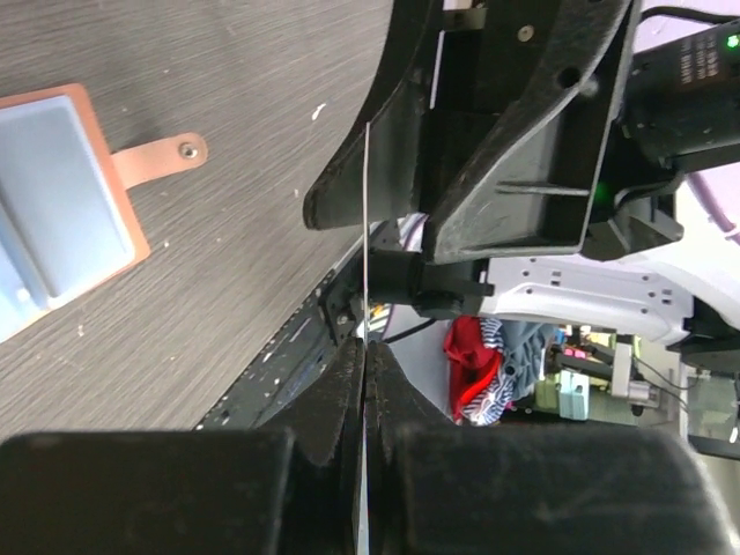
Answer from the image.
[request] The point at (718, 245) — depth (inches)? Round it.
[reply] Approx. 14in
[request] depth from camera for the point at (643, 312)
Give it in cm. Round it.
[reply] Approx. 47cm
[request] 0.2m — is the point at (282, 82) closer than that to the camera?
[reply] Nope
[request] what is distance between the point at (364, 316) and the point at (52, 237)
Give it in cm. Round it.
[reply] Approx. 36cm
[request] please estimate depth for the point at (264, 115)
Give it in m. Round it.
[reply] Approx. 0.42m
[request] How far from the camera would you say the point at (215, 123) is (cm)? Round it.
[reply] Approx. 37cm
